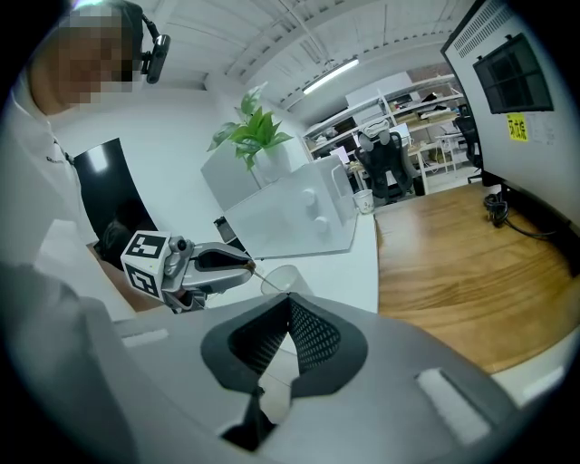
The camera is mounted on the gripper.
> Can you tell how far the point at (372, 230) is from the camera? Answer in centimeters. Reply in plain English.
Measured from the camera, the point at (372, 230) is 38.8cm away.
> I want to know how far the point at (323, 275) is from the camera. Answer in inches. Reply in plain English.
In camera coordinates, the point at (323, 275) has a depth of 13.2in.
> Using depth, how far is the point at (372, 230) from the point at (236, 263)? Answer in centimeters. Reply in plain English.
A straight line from the point at (372, 230) to the point at (236, 263) would be 39.0cm long.
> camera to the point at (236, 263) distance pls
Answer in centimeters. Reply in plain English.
The point at (236, 263) appears at a camera distance of 22.8cm.
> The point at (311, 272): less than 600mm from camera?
Yes
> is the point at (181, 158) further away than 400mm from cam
Yes
